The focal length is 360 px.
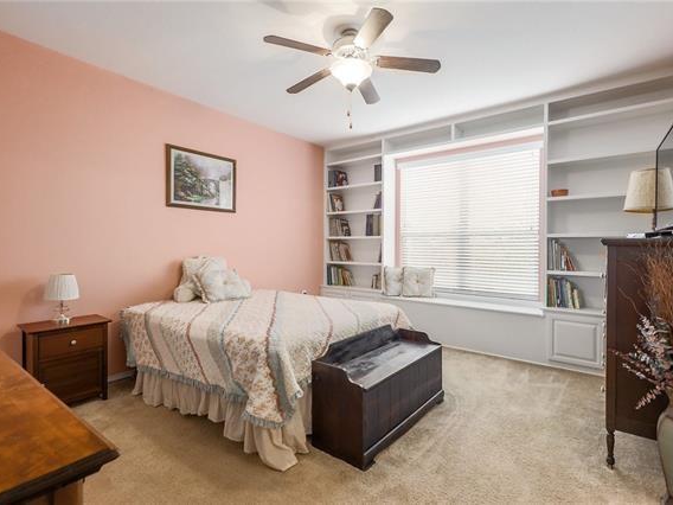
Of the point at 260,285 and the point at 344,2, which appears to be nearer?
the point at 344,2

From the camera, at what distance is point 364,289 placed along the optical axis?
474 cm

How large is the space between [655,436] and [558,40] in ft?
8.21

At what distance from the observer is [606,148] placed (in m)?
3.24

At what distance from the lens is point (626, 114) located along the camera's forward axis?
3.05 m

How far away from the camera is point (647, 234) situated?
214cm

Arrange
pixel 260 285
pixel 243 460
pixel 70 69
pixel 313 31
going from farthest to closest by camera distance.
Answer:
pixel 260 285, pixel 70 69, pixel 313 31, pixel 243 460

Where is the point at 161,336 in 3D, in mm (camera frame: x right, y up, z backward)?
(-1240, -594, -2593)

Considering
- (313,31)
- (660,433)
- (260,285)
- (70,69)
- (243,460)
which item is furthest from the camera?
(260,285)

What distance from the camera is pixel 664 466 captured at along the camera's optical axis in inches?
59.1

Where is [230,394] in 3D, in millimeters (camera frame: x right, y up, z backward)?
(-613, -822, -2098)

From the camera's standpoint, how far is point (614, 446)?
195cm

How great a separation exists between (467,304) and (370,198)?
2001mm

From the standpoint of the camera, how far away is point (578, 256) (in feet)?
11.1

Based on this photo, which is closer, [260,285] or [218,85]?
[218,85]

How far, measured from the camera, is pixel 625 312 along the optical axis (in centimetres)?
179

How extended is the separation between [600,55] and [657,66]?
588 mm

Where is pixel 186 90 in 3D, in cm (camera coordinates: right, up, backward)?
(-140, 151, -340)

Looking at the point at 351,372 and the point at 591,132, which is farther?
the point at 591,132

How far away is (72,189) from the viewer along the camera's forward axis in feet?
9.48

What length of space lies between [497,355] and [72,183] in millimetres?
4118

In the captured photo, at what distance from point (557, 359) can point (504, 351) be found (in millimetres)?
478

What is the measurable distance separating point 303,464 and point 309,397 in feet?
1.12
